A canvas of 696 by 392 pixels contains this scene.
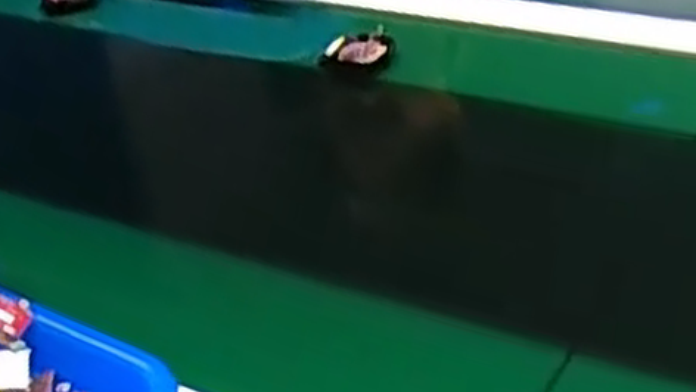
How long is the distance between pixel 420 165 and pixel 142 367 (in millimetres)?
861

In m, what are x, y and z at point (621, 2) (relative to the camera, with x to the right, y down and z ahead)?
(0.230, -0.163, 0.913)

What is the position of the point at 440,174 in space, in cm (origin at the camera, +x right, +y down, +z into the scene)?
(11.0, -2.6, 129.5)

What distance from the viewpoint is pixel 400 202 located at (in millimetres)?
1314

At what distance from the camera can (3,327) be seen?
1.583 ft

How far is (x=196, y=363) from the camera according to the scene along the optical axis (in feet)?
3.010

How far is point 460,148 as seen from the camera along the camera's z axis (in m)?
1.279

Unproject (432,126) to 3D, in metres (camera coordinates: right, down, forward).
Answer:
(0.099, -0.082, 1.267)

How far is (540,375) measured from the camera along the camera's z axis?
32.98 inches

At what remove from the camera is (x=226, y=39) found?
897mm

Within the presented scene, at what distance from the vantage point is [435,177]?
129.6 centimetres

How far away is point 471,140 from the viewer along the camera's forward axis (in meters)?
1.274

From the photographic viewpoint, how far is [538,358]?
0.847 m

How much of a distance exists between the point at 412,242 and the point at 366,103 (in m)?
0.203
